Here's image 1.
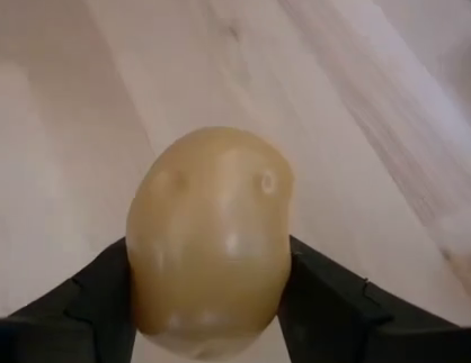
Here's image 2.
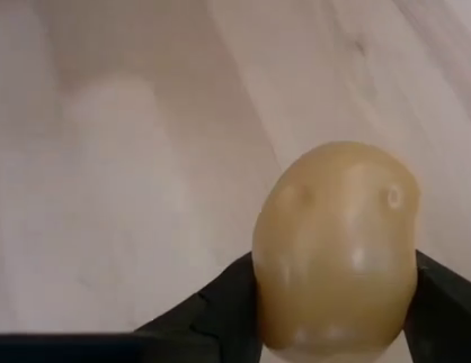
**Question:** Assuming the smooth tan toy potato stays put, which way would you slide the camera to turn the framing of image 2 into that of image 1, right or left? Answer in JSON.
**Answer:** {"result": "right"}

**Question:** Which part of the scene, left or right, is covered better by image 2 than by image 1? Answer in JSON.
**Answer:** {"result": "left"}

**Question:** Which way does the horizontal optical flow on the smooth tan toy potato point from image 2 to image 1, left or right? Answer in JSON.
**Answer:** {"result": "left"}

